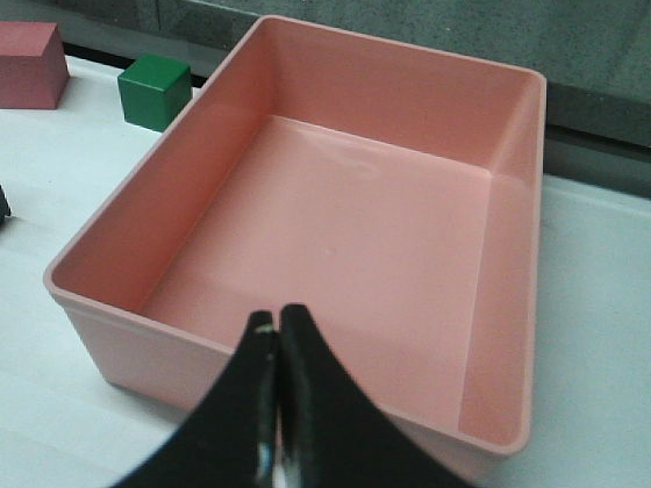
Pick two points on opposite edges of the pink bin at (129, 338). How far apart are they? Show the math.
Real size ≈ 23.7 cm
Opposite edges: (122, 183), (536, 283)
Size in the image = √((536 - 122)² + (283 - 183)²) = 426 px
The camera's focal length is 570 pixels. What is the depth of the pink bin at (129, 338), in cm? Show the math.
Distance = focal length × real size / size in the image = 570 × 23.7 / 426 = 31.7 cm
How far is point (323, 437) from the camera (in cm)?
7.0
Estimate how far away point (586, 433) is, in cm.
35.2
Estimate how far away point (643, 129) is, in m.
0.46
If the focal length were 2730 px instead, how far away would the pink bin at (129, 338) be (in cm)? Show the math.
Distance = focal length × real size / size in the image = 2730 × 23.7 / 426 = 151.9 cm
